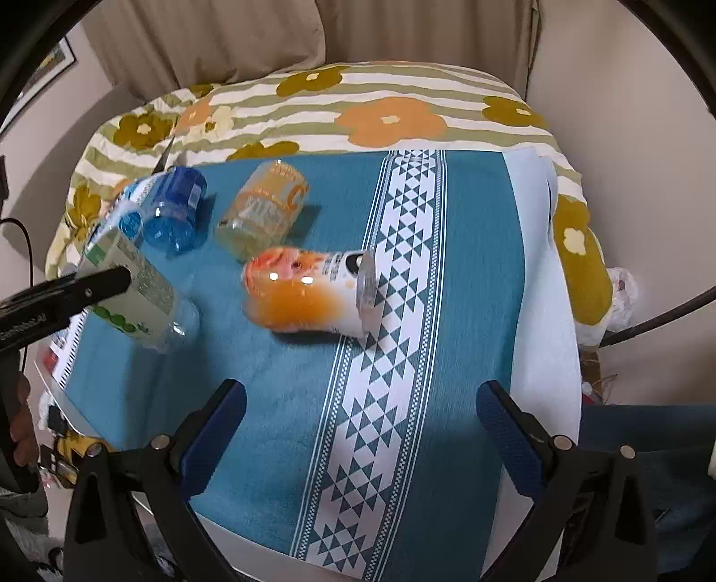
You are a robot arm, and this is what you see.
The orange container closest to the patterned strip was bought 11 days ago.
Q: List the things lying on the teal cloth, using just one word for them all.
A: Containers
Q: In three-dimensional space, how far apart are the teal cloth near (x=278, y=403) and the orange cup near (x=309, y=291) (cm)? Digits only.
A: 9.0
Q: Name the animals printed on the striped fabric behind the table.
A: They're flowers, not animals.
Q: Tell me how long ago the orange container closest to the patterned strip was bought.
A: 11 days ago
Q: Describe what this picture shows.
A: Several colourful containers lie on a teal cloth with a white patterned strip, with gripper fingers at the bottom, a black device on the left and flowery striped fabric behind.
